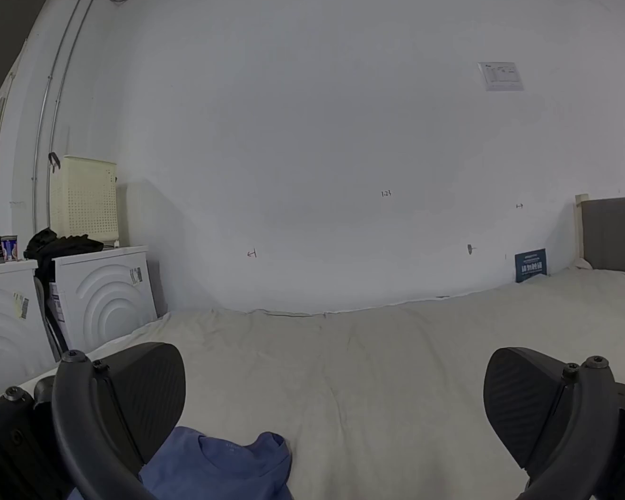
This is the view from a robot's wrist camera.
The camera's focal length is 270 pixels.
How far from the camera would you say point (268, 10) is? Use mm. It's 1093 millimetres away.
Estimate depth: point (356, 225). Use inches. About 44.7 inches from the camera.
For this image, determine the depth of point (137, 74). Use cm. Estimated at 134.8 centimetres.
